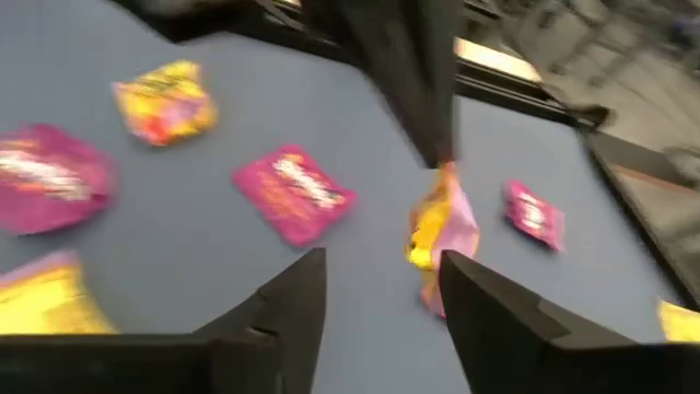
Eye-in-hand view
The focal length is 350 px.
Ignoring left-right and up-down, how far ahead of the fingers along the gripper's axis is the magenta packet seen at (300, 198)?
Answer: 6.9 inches forward.
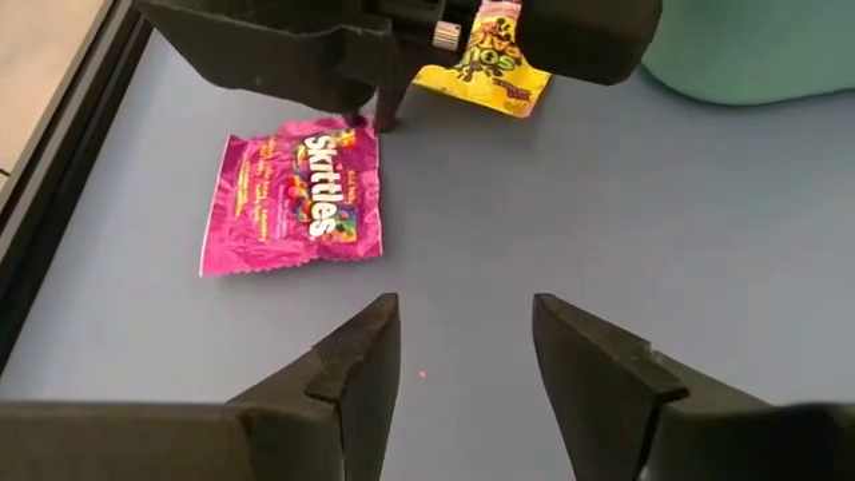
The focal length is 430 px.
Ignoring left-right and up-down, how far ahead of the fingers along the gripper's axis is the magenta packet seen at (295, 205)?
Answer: 3.5 inches forward.
